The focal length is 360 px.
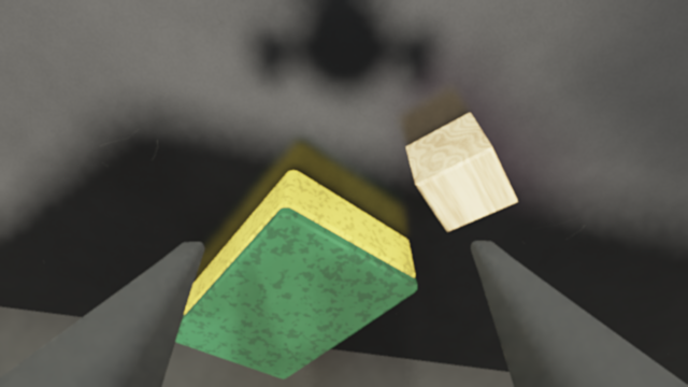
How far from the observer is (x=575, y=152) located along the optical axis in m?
0.154

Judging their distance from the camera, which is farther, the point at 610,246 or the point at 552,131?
the point at 610,246

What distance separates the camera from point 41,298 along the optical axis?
220 millimetres

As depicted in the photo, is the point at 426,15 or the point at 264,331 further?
the point at 264,331

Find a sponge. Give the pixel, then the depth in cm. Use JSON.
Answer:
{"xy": [296, 281], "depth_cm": 15.9}

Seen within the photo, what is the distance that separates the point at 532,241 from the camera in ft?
0.616

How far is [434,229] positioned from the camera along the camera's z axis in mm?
183

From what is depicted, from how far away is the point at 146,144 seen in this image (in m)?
0.153

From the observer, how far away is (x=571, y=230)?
183mm

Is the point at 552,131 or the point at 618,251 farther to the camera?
the point at 618,251

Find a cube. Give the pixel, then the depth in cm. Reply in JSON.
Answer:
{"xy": [459, 173], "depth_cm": 12.6}

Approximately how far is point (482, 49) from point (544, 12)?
0.072ft

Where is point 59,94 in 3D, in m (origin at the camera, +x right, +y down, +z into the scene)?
(-0.111, -0.039, 0.139)

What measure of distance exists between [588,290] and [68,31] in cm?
28.4

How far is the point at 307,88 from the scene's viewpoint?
13.7cm

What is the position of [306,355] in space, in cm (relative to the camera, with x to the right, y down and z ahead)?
(-2.1, 9.0, 19.9)

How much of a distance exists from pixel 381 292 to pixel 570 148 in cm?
10.4

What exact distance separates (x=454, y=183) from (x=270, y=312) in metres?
0.107

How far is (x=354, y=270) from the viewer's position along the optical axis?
15.4 cm
